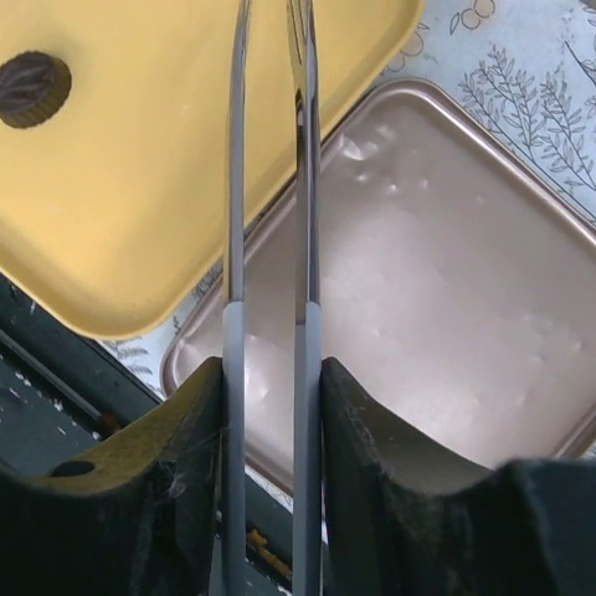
To make the centring error on the yellow tray near 81,198 worse, should the camera be rotated left or right? right
Looking at this photo directly, which side of the picture is the yellow tray near 81,198 on, left or right? left
